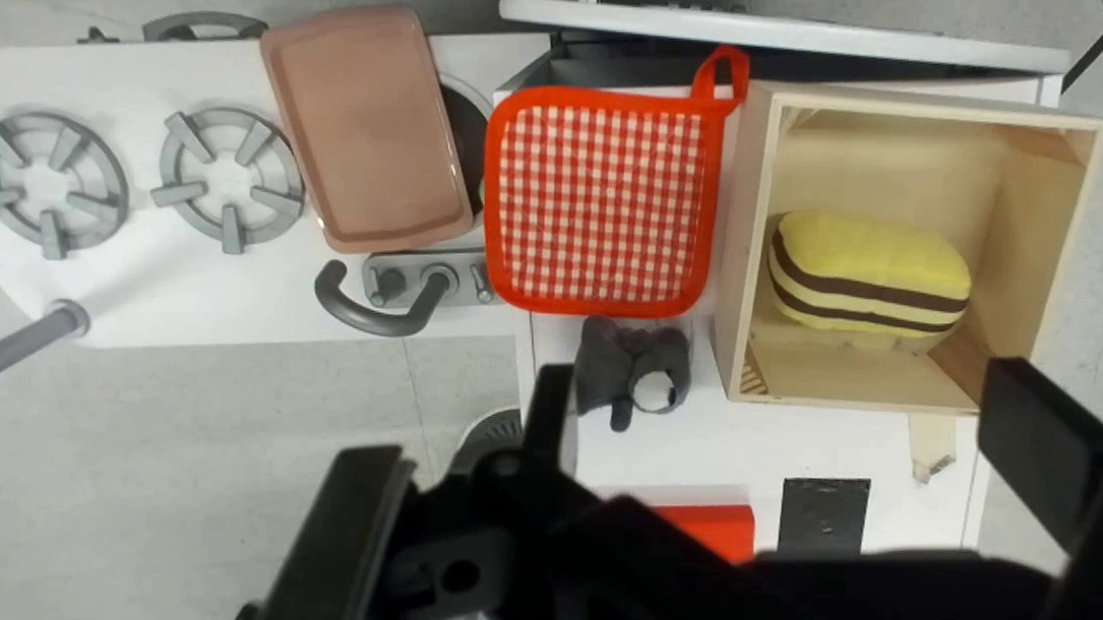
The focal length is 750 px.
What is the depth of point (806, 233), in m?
0.32
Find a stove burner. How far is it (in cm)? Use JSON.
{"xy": [50, 146], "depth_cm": 69.6}
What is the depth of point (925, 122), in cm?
34.0
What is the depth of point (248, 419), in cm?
134.0
